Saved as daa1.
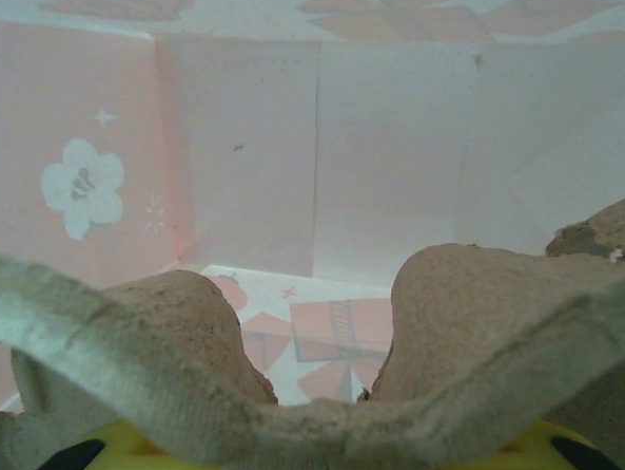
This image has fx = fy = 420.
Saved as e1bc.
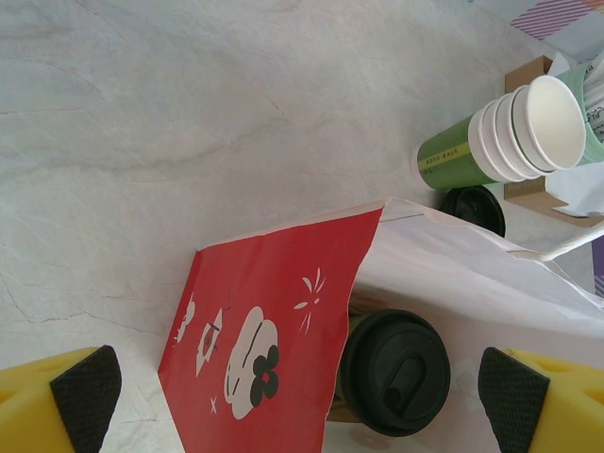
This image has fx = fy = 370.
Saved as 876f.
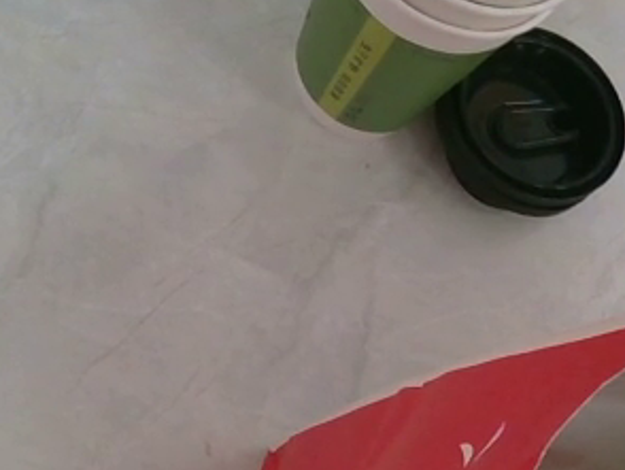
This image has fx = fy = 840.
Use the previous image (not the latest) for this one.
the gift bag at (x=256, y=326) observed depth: 5.7 in.
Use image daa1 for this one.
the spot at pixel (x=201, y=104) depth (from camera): 7.7 in.
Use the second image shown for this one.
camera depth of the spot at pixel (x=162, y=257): 12.5 in.
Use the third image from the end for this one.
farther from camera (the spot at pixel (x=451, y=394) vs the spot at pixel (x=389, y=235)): The spot at pixel (x=389, y=235).
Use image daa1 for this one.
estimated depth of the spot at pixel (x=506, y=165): 7.2 in.
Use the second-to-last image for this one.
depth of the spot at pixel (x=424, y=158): 17.1 in.
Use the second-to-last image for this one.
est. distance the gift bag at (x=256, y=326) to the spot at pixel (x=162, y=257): 7.8 in.
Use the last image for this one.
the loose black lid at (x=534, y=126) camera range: 16.0 in.
